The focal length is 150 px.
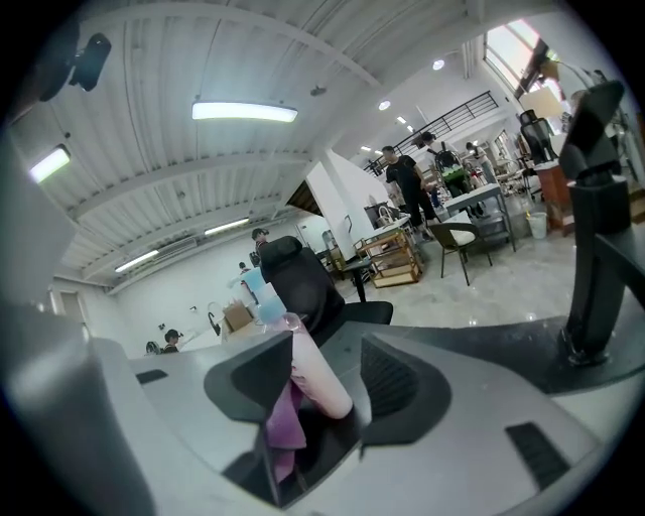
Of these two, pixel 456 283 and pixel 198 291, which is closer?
pixel 456 283

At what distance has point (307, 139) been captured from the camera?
2.495 m

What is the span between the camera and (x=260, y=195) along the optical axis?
12.220 ft

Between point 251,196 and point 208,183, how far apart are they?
1336 millimetres

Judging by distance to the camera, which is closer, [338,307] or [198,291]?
[338,307]

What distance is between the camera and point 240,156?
2.032m

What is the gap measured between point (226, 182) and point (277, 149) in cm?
120.1

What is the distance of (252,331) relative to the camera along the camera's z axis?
9.937 feet

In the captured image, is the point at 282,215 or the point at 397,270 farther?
the point at 282,215

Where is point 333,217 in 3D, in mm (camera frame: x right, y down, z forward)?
(171, -1004, 3555)

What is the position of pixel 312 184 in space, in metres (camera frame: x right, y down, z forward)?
(-0.316, -1.812, 3.487)

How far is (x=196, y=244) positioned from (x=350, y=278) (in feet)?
13.931

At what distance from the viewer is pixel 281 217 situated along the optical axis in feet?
16.459

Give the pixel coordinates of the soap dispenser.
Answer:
[315,374]

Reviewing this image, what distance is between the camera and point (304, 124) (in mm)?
2059

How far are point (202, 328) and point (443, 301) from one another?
5.351 metres

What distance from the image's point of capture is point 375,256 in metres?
2.349

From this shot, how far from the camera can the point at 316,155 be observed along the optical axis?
2.744m
